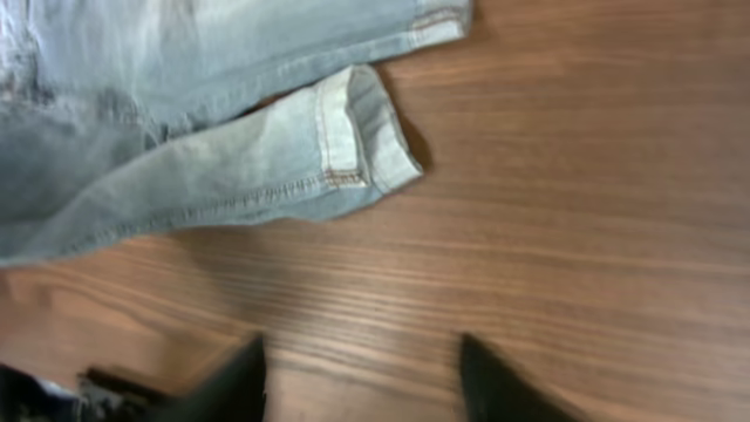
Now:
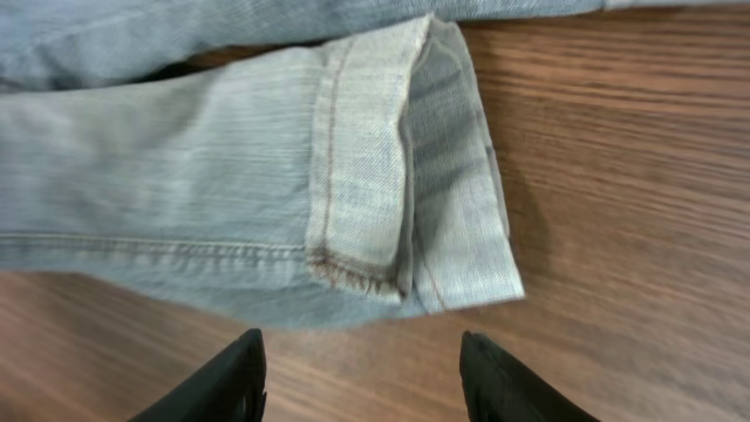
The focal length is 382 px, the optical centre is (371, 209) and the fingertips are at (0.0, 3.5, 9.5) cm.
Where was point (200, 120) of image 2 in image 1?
[265, 131]
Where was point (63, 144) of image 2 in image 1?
[204, 157]
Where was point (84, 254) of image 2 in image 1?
[222, 208]
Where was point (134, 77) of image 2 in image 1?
[231, 117]
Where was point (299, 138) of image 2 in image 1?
[311, 126]
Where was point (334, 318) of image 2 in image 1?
[344, 210]
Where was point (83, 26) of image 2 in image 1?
[208, 99]
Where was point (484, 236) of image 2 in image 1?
[393, 149]
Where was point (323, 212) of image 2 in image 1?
[326, 154]
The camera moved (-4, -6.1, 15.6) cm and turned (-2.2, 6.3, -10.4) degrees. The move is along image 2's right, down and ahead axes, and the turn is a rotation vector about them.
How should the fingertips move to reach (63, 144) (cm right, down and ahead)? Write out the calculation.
In image 1: (204, 157)
Lens distortion: small
Corrected for the turn = (204, 157) rotated by (2.2, -6.3, 10.4) degrees = (165, 104)
Disparity in x = 165 - 63 = 102 px
Pixels from centre = 165 - 371 = -206 px
Depth = (focal length · move right - pixels from centre · move ahead) / disparity = (382 · (-4) - (-206) · 15.6) / 102 = (-1528 - (-3213.6)) / 102 = 1685.6 / 102 = 16.5 cm
Right of the camera ≈ -13.5 cm
Down from the camera ≈ -2.8 cm
From the fingertips = (right, down, depth) - fingertips = (-13.5, -2.8, 16.5) - (0.0, 3.5, 9.5) = (-13.5, -6.3, 7.0) cm
Is that point where the fingertips would close? no
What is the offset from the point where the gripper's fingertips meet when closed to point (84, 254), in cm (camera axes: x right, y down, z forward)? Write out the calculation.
In image 1: (222, 208)
Lens distortion: small
Corrected for the turn = (222, 208) rotated by (2.2, -6.3, 10.4) degrees = (175, 161)
Disparity in y = 161 - 254 = -93 px
Pixels from centre = 161 - 209 = -48 px
Depth = (focal length · move down - pixels from centre · move ahead) / disparity = (382 · (-6.1) - (-48) · 15.6) / (-93) = (-2330.2 - (-748.8)) / (-93) = -1581.4 / (-93) = 17.0 cm
Right of the camera = (x - centre x) · depth / focal length = (84 - 371) · 17.0 / 382 = -12.8 cm
Down from the camera = (y - centre y) · depth / focal length = (254 - 209) · 17.0 / 382 = 2.0 cm
From the fingertips = (right, down, depth) - fingertips = (-12.8, 2.0, 17.0) - (0.0, 3.5, 9.5) = (-12.8, -1.5, 7.5) cm
Is that point where the fingertips would close? no
